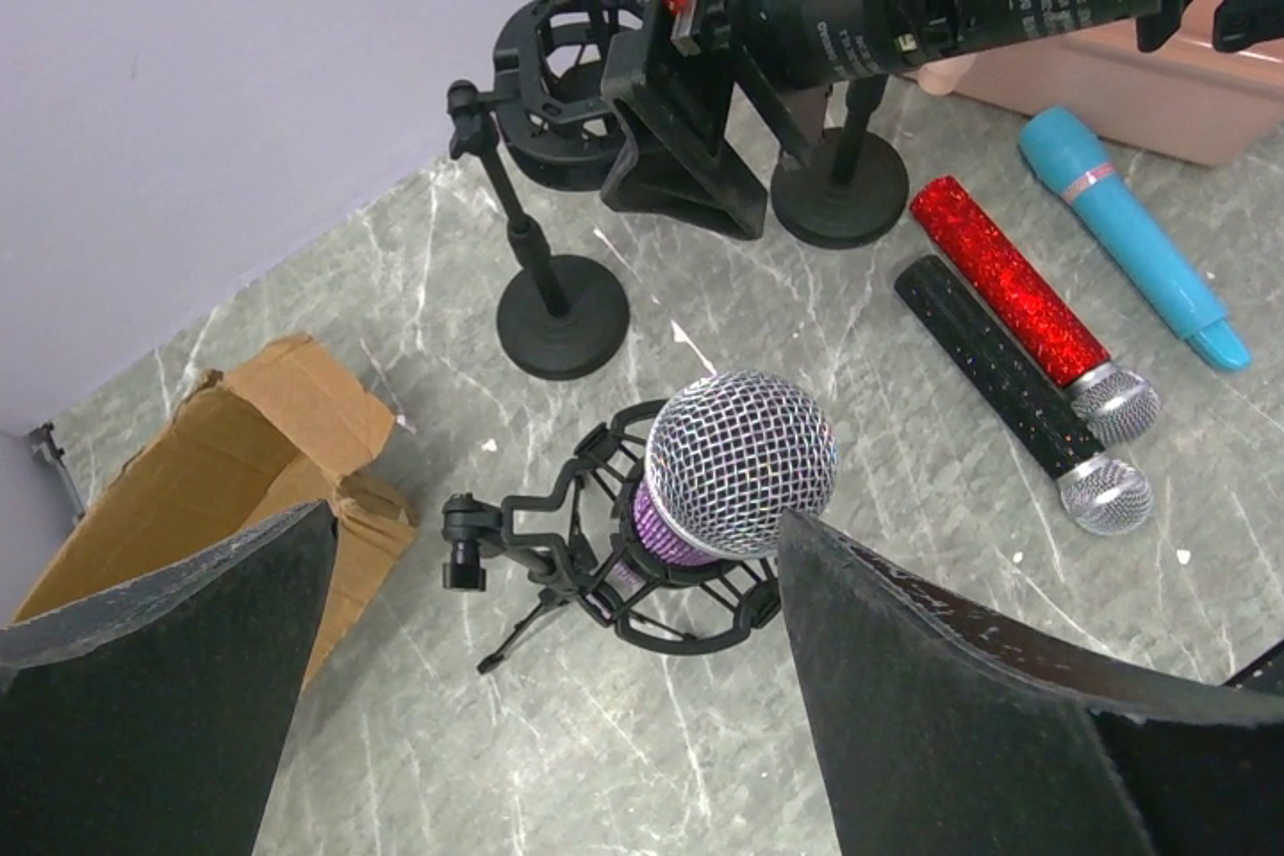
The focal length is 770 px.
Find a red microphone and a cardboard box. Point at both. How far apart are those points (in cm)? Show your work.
Red microphone: at (1113, 400), depth ≈ 51.4 cm
Cardboard box: at (257, 444), depth ≈ 59.8 cm
Difference in the image plane ≈ 61.2 cm
Depth difference = 59.8 - 51.4 = 8.4 cm
Straight-line distance = √(difference in the image plane² + depth difference²) = √(61.2² + 8.4²) = 61.8 cm
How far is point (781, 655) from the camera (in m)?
0.546
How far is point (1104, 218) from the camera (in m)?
0.570
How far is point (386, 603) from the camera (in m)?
0.602
